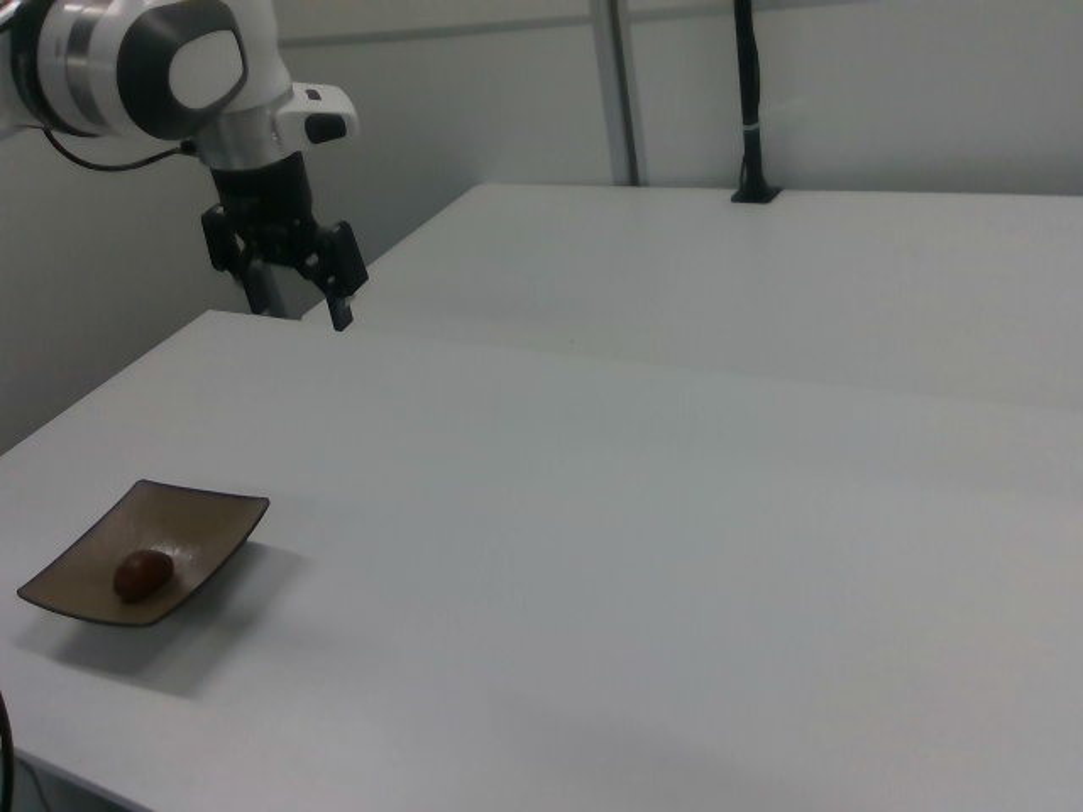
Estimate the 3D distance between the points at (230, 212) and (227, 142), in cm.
7.1
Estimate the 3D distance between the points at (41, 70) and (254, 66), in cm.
14.8
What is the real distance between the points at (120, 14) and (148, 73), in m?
0.04
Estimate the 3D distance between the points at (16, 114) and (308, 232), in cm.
23.6
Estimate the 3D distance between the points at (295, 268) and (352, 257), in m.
0.05
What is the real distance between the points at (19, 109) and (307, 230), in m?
0.23
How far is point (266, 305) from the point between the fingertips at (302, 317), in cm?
4.4
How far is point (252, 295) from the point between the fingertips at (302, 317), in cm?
4.9
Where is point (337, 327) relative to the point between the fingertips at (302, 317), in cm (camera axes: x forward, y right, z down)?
-2.8, 3.9, 1.2
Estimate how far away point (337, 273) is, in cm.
88.1
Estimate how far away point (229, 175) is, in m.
0.84
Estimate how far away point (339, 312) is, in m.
0.92
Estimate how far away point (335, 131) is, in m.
0.83
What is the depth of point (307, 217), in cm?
87.3
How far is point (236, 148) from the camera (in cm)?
80.2
